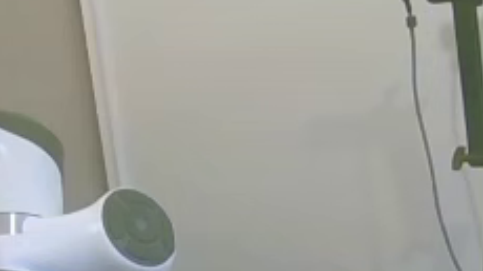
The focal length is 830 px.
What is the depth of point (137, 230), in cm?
64.1
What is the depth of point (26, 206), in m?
0.648
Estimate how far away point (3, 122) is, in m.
0.677
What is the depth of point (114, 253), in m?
0.627
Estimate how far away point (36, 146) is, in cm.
68.4
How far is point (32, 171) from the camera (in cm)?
66.8
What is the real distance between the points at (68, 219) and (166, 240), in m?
0.080
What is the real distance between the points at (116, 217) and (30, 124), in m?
0.120
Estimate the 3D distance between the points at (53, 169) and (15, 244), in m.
0.090
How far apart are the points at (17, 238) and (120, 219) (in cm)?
8.0
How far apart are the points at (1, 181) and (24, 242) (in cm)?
5.8
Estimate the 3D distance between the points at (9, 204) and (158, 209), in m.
0.118
